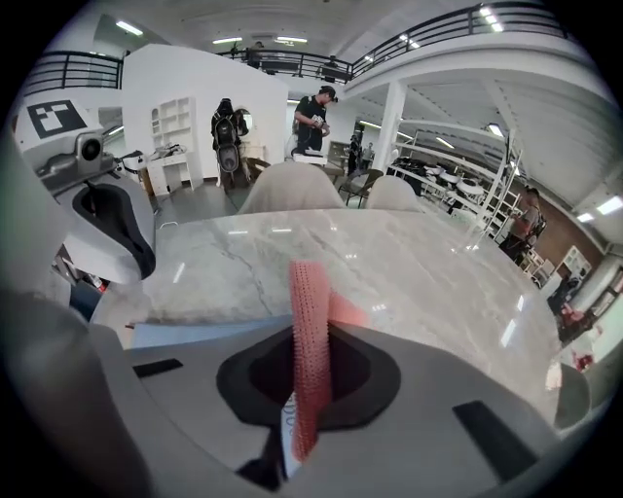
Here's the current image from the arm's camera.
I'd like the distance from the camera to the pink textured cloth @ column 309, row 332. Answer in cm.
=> Approximately 7.6 cm
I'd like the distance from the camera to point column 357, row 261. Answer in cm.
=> Approximately 23.2 cm
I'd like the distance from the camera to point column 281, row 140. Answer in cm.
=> Approximately 270.0 cm
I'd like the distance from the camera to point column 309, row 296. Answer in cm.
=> Approximately 8.9 cm
